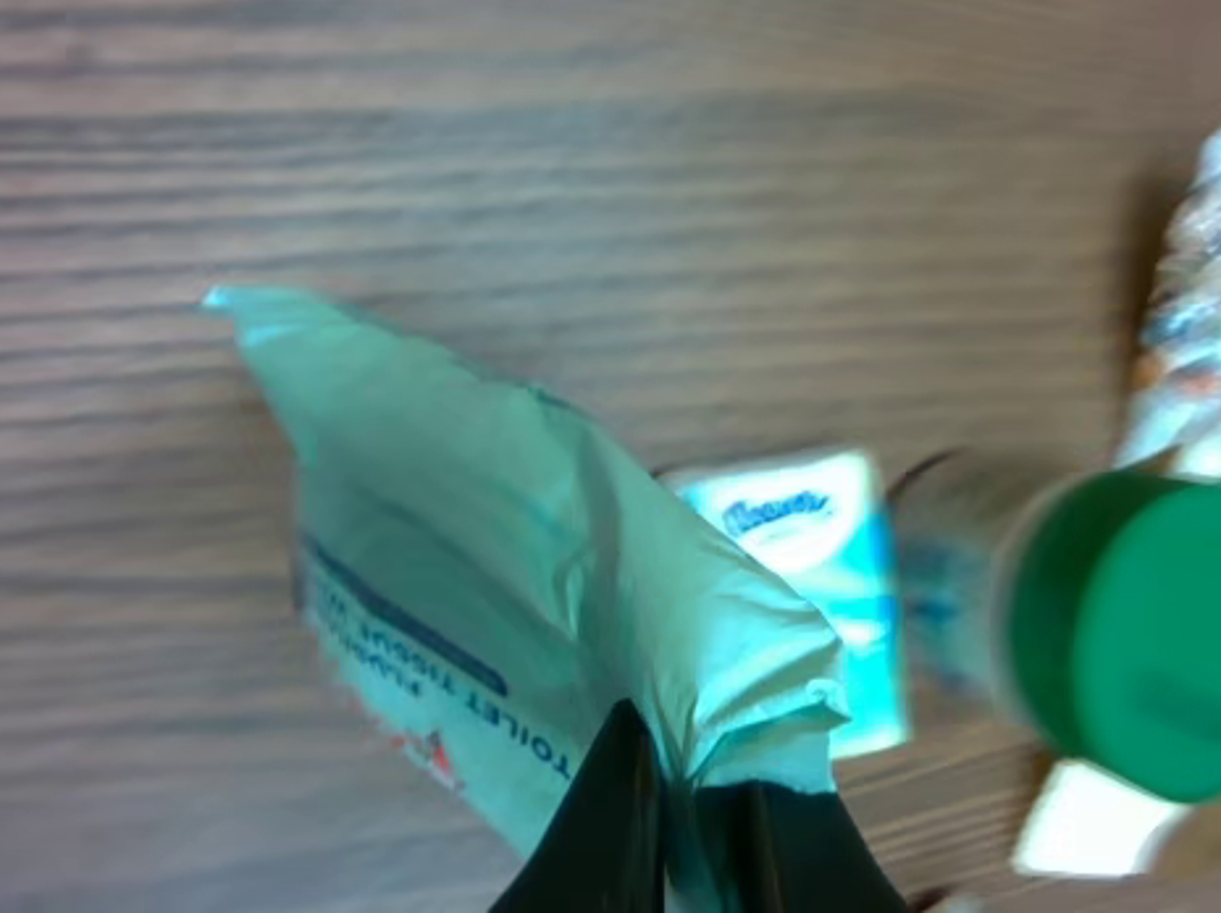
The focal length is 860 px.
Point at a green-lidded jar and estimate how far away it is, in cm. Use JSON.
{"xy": [1101, 588], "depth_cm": 16.0}
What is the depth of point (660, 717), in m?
0.079
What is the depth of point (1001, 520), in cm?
19.0
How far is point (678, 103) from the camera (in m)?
0.214
